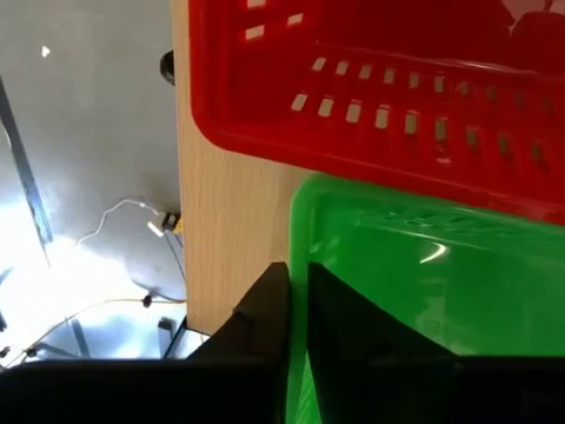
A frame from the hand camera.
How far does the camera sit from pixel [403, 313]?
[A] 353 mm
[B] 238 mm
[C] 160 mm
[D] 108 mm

[C] 160 mm

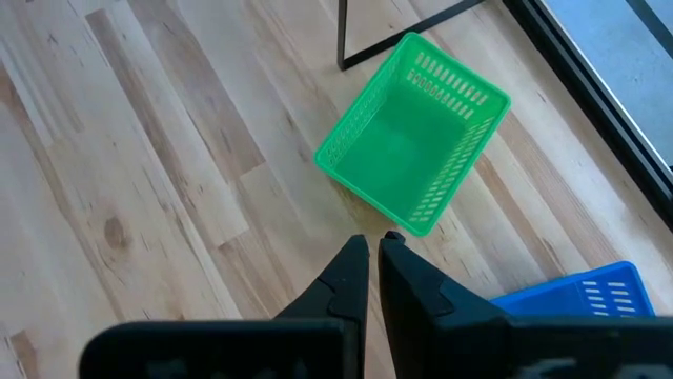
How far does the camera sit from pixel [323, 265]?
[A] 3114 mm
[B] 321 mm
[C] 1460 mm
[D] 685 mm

[B] 321 mm

